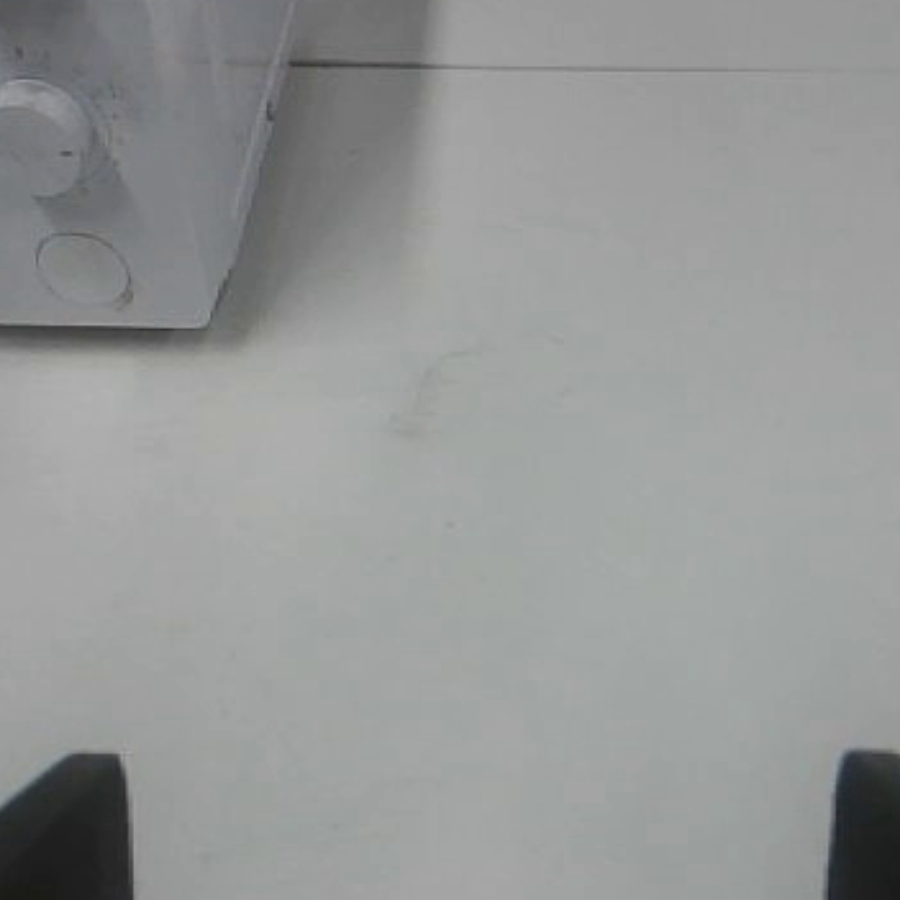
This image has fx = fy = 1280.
### To put the round button near (34, 132) dead centre, is aiming the camera a bit more to the left the correct fix? Answer in JSON.
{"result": "yes"}

### Nudging the round button near (34, 132) sideways with fingers on its left side in the camera's view: away from the gripper or toward the gripper? Answer in JSON.
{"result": "toward the gripper"}

